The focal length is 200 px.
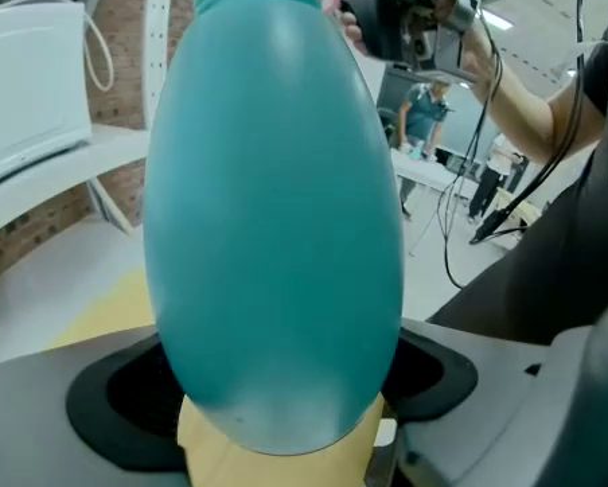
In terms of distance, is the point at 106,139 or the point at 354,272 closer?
the point at 354,272

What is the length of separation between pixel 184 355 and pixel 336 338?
51mm

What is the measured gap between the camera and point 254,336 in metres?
0.052

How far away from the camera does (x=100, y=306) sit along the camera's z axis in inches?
12.29

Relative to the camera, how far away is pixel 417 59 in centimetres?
17.2

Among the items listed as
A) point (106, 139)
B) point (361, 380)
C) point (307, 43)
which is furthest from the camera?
point (106, 139)

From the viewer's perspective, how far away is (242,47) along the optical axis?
0.118 feet

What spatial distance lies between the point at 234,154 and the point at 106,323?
0.500 metres

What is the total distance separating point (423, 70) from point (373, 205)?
0.872 ft

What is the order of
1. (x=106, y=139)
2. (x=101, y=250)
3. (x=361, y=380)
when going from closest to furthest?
(x=361, y=380) < (x=106, y=139) < (x=101, y=250)

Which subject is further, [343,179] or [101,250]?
[101,250]

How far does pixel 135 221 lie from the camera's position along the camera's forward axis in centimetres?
98.4

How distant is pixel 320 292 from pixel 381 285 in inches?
0.79

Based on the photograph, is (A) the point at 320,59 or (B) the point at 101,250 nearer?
(A) the point at 320,59

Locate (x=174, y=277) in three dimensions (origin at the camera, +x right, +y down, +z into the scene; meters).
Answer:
(-0.037, 0.011, 0.051)

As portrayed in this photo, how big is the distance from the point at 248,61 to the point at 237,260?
0.164 ft

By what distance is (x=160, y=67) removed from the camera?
25.6 centimetres

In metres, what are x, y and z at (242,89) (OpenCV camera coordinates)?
(-0.014, -0.036, 0.038)

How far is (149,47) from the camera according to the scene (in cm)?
21.1

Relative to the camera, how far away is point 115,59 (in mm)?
457

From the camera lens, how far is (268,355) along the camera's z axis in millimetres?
54

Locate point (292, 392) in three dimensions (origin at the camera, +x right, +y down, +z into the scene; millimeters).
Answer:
(-3, 49, 60)
